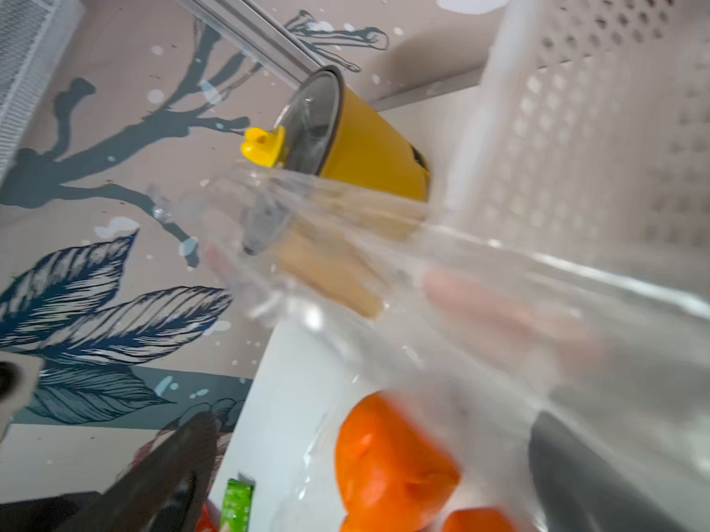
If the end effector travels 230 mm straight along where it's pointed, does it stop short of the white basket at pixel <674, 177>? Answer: Nope
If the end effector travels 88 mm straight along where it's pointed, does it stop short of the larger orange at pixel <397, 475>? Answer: Nope
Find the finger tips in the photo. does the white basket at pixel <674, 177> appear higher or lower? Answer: Higher
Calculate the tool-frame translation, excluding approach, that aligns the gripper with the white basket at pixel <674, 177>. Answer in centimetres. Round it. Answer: 16 cm to the right; 4 cm up
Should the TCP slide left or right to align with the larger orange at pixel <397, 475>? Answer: Right
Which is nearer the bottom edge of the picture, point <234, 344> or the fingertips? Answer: The fingertips
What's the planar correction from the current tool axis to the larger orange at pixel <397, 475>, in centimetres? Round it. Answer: 1 cm to the right; 9 cm down
